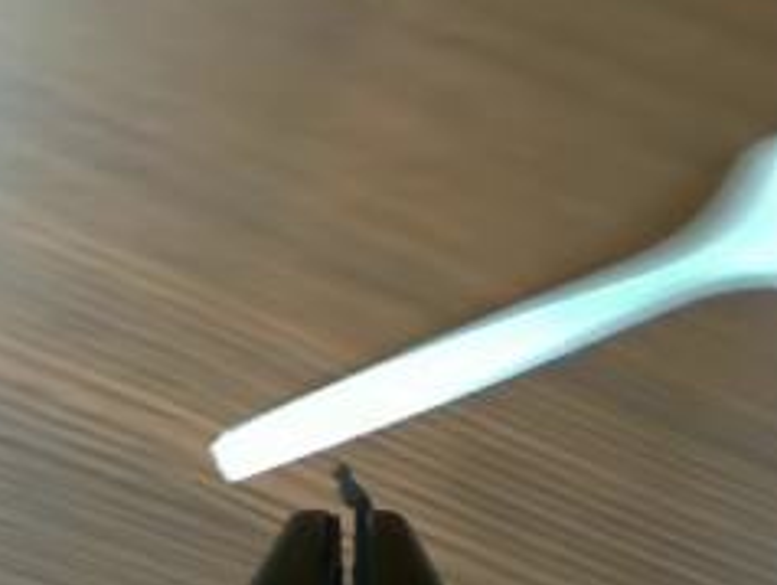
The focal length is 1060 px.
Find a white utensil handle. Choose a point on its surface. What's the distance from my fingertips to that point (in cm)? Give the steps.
Where the fingertips would meet: at (346, 561), depth ≈ 9.5 cm
White utensil handle: at (641, 285), depth ≈ 21.5 cm
Ahead = object depth − fingertip depth = 21.5 − 9.5 = 12.0 cm
Right of the fingertips ≈ 5.8 cm
Down from the fingertips ≈ -1.3 cm
Distance = √(ahead² + right² + down²) = √(12.0² + 5.8² + (-1.3)²) = 13.4 cm
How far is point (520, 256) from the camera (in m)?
0.212
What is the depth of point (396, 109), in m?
0.209
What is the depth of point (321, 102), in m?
0.207
